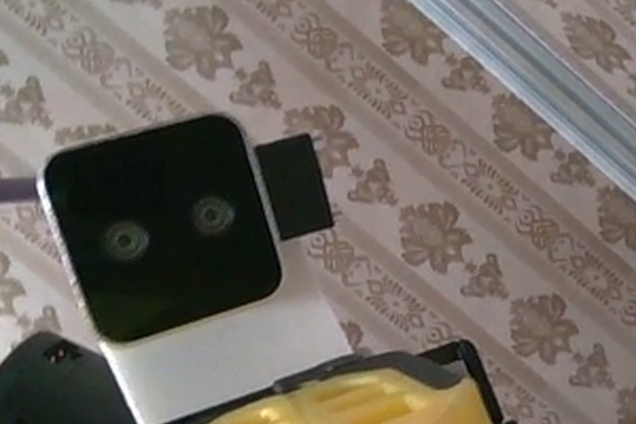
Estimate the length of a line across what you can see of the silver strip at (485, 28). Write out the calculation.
Real span ≈ 5.0 cm
Opposite edges: (467, 49), (504, 8)
Span in the image = √((504 - 467)² + (49 - 8)²) = 55 px
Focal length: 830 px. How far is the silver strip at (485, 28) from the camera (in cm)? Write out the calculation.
Distance from the camera = focal length × real span / span in the image = 830 × 5.0 / 55 = 75.5 cm
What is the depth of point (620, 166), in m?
0.794
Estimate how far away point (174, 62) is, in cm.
73.0
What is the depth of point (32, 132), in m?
0.704
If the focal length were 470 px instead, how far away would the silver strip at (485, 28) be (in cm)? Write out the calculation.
Distance from the camera = focal length × real span / span in the image = 470 × 5.0 / 55 = 42.7 cm
